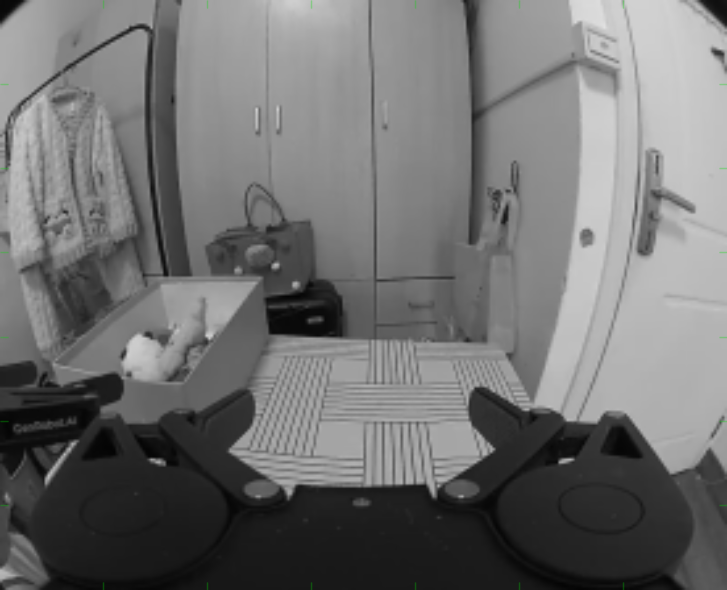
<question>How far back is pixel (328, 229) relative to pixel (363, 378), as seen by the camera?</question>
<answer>About 683 millimeters.</answer>
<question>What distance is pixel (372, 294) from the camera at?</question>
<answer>About 1264 millimeters.</answer>
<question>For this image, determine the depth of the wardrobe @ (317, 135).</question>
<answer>About 1007 millimeters.</answer>
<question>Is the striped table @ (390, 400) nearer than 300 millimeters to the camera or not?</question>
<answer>No.</answer>
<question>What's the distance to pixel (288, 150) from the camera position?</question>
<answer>About 1021 millimeters.</answer>
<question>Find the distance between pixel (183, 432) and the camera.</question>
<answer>About 76 millimeters.</answer>
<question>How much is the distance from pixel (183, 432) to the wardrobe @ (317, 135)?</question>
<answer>About 1125 millimeters.</answer>
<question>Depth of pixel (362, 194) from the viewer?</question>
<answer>About 1105 millimeters.</answer>
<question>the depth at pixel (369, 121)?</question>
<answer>About 996 millimeters.</answer>
